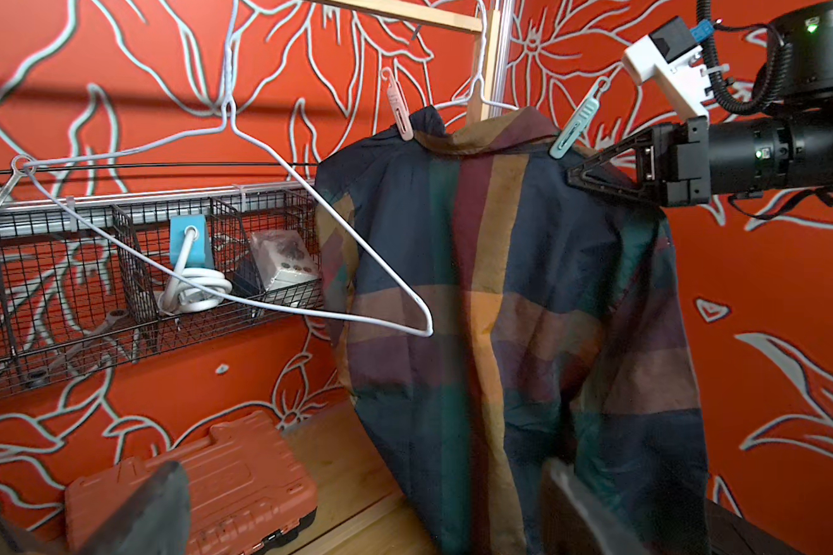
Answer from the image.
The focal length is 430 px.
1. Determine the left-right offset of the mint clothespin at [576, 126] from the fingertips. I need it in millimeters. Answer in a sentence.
Compared with the fingertips, the mint clothespin at [576, 126] sits off to the side by 206 mm right.
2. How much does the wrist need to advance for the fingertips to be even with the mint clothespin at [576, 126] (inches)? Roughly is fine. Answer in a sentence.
Projected onto the approach axis, the distance from the fingertips to the mint clothespin at [576, 126] comes to 14 in.
